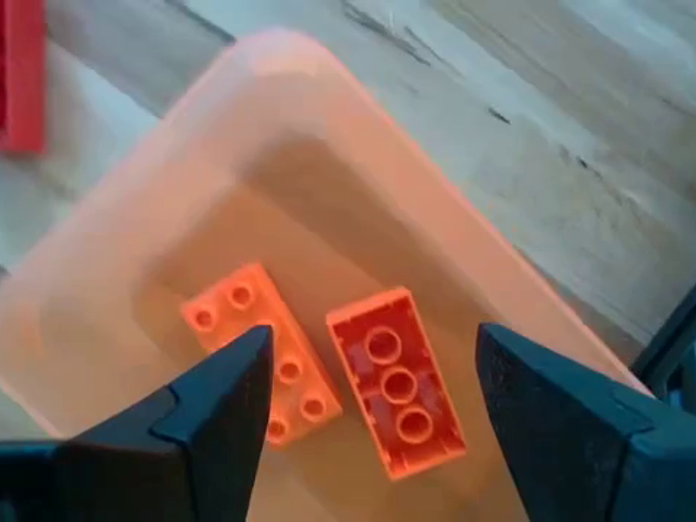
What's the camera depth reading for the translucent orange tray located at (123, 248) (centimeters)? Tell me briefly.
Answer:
Around 19.0 centimeters.
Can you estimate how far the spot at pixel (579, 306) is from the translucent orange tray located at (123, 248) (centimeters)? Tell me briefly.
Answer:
Somewhere around 19.0 centimeters.
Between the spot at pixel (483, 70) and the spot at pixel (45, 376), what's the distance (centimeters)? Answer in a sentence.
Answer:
That's roughly 22.0 centimeters.
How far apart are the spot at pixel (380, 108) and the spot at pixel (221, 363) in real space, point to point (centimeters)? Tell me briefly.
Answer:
Straight line: 13.7 centimeters.
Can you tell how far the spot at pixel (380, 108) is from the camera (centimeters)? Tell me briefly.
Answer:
About 18.9 centimeters.
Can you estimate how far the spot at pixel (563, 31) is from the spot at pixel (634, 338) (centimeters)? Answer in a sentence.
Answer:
I get 12.9 centimeters.
